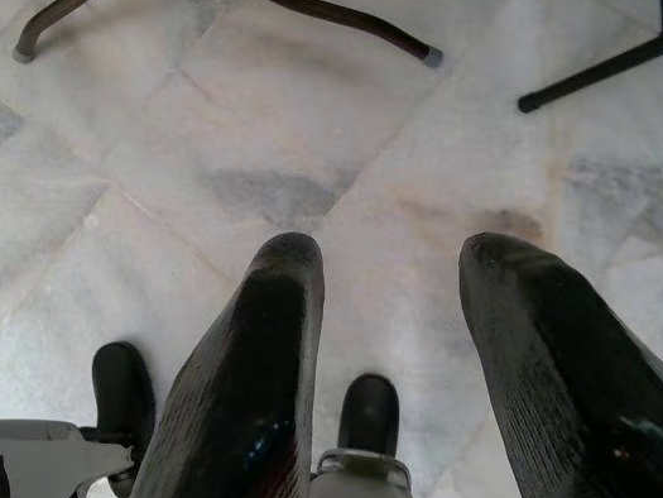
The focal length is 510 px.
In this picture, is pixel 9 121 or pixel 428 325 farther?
pixel 9 121

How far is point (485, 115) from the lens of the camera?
69.3 cm

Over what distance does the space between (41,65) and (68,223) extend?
0.263 metres

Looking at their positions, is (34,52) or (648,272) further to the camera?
(34,52)

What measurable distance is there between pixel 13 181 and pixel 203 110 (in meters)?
0.301

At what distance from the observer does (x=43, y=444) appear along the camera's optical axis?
0.414 meters

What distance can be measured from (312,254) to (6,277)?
2.484ft

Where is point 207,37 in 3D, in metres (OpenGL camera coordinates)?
(-0.185, 0.316, -0.742)

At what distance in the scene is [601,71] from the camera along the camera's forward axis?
1.913 ft

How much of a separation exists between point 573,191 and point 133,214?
1.971ft

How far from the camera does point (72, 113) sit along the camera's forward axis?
0.743 meters

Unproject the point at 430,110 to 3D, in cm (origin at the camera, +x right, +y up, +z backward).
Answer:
(13.6, 19.2, -70.0)

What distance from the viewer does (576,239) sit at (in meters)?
0.664

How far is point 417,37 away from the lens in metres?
0.718

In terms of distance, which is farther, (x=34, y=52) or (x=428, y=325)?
(x=34, y=52)

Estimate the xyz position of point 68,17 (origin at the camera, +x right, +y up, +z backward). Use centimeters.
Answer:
(-41.4, 36.5, -77.4)

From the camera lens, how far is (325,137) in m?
0.705

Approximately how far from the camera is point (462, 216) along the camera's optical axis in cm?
67.7

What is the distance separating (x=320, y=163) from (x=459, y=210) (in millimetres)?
198

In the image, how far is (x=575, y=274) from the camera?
0.087 m

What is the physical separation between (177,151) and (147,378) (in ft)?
1.027
